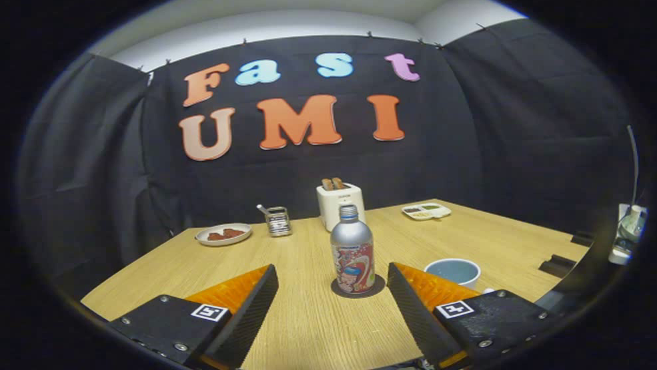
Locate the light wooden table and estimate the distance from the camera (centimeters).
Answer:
(306, 336), 22.6 centimeters

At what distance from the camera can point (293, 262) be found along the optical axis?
46.9 cm

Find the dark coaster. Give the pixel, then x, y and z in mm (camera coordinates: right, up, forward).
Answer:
(378,286), at (87, -199, 331)

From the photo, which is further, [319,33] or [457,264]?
[319,33]

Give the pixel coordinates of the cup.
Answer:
(451,271)

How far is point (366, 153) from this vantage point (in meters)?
0.933

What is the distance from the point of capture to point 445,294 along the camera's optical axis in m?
0.091

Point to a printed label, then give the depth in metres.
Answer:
[351, 252], 0.304 metres

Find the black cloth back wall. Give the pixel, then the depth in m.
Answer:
(292,169), 0.923 m

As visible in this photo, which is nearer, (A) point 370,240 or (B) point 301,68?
(A) point 370,240

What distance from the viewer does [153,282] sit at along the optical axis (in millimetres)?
345

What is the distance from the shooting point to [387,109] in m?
0.912

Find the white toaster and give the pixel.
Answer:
[337, 200]

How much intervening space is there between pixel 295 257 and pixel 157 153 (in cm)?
92.2

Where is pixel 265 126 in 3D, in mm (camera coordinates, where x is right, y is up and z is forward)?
(-271, 290, 884)

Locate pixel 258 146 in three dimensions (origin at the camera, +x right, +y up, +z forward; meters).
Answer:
(-0.301, 0.191, 0.897)

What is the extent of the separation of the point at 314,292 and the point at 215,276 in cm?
24.9

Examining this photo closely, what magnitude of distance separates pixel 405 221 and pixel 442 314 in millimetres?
661

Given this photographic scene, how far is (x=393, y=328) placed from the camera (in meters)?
0.219

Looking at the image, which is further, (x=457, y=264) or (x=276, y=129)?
(x=276, y=129)

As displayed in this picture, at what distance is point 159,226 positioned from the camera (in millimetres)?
881

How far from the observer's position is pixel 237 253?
55.1cm

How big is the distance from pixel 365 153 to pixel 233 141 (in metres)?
0.584
